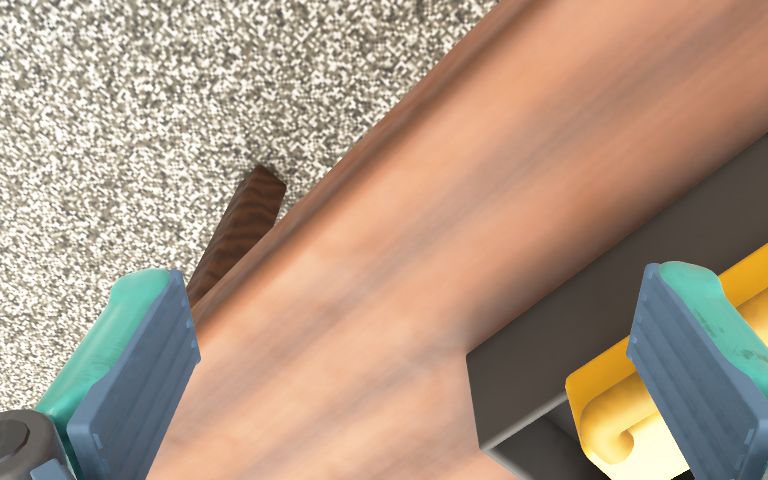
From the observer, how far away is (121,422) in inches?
4.04

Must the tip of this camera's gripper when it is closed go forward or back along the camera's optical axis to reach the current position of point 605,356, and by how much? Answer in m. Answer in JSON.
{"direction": "forward", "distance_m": 0.051}

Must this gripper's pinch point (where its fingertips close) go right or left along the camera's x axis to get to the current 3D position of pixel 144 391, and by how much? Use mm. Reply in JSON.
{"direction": "left", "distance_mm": 49}

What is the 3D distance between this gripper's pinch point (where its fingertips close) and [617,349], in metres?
0.082

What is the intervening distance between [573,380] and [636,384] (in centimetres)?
4.6

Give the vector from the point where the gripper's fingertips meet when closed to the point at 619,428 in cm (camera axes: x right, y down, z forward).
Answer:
(5.0, 3.0, 1.2)

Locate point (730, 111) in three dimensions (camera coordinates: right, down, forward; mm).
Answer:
(125, -46, 222)

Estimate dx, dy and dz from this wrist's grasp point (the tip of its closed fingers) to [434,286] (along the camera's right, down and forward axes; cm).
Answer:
(1.5, 0.4, 12.7)

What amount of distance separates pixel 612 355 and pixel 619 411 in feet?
0.133

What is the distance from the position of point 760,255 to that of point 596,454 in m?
0.071

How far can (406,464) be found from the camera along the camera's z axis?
31.9 cm

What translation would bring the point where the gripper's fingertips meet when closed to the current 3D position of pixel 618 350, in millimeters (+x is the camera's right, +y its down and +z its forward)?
(64, 18, 49)

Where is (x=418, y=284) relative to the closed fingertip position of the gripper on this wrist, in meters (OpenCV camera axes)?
(0.009, 0.004, 0.127)

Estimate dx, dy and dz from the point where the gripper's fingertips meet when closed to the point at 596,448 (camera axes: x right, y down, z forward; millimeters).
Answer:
(46, 36, 16)

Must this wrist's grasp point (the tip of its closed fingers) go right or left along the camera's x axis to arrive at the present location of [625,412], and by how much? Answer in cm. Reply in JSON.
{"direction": "right", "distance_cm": 5.1}

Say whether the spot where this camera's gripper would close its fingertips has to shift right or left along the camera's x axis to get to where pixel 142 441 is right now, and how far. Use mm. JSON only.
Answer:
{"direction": "left", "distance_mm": 49}

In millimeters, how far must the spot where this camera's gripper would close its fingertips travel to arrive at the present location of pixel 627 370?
78

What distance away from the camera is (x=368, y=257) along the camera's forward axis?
256mm

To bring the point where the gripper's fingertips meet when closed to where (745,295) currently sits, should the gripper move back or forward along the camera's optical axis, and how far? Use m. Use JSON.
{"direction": "forward", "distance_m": 0.026}

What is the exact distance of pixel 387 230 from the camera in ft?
0.817
